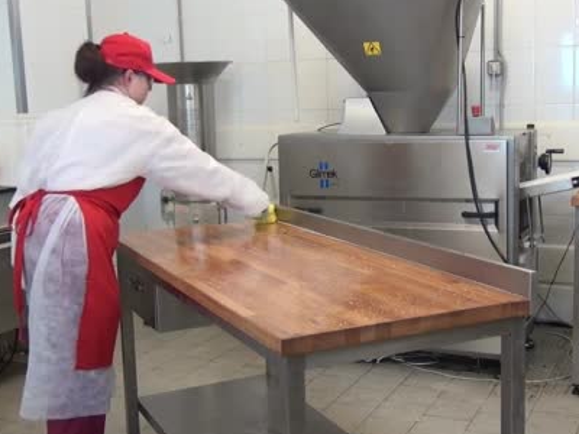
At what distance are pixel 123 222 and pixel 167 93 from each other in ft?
2.49

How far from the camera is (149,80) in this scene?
247 centimetres

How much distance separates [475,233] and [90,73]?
1.63 m

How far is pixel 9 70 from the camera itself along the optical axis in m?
3.48

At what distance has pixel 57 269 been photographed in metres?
2.20

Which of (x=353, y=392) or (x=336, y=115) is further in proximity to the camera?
(x=336, y=115)

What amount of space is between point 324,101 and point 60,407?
7.89 feet

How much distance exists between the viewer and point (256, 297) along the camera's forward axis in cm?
173

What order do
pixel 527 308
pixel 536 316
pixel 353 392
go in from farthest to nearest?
pixel 536 316
pixel 353 392
pixel 527 308

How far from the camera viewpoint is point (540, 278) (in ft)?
12.5

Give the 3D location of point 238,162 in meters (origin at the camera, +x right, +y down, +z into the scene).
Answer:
(-0.29, -0.31, 4.56)

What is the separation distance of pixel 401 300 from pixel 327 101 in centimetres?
263

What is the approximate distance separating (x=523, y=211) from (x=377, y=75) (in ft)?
2.71

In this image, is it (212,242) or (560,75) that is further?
(560,75)

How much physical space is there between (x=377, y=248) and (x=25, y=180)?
1050mm

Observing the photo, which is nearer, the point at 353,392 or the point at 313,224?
the point at 313,224

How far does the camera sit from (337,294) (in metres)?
1.73

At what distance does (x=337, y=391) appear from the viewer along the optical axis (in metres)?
3.20

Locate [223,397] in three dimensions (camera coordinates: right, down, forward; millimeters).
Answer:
(-226, 618, 2743)

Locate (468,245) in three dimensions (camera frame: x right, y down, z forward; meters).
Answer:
(0.72, 0.11, 3.21)

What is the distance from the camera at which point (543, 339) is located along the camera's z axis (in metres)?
3.68

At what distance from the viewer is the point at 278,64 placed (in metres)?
4.34

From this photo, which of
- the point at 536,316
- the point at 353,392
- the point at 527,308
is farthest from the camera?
the point at 536,316
